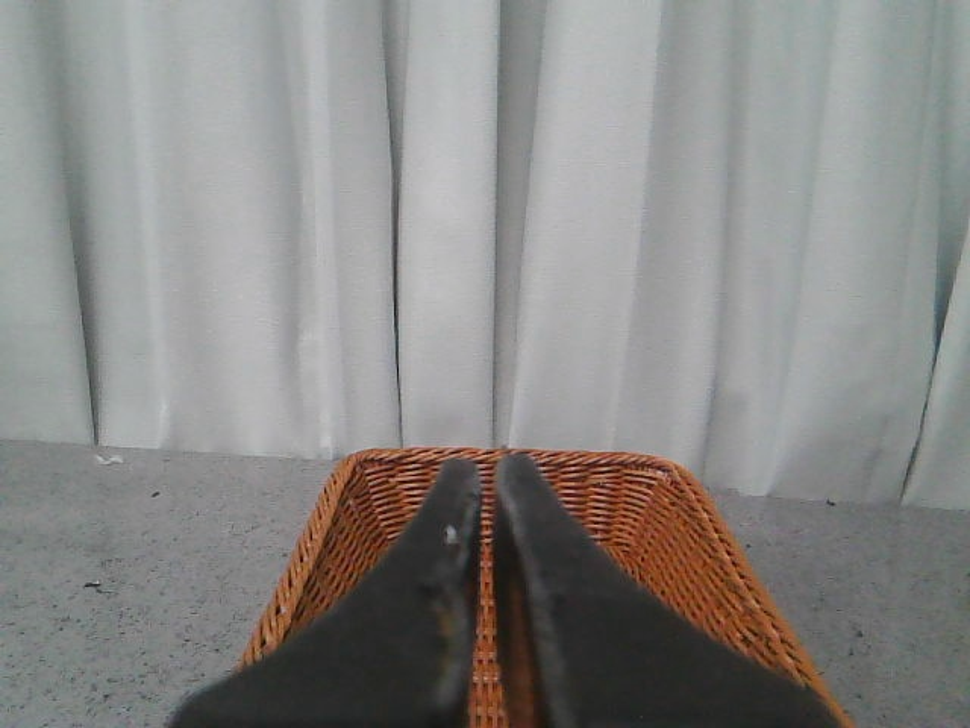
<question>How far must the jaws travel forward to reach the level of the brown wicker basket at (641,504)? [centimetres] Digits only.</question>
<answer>34.7</answer>
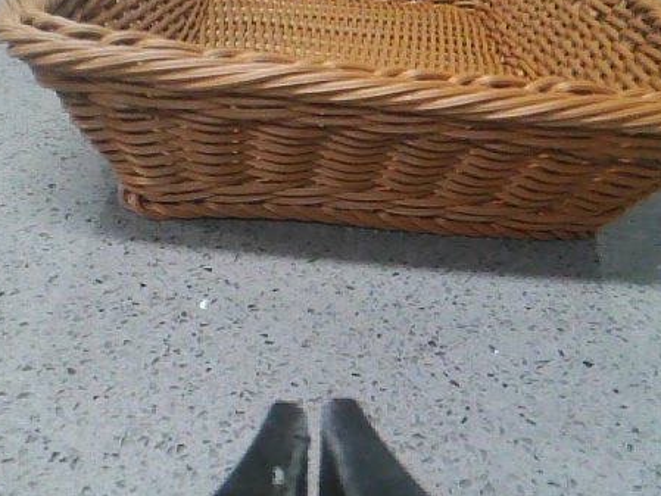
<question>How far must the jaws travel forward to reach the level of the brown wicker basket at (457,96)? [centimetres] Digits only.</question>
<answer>10.7</answer>
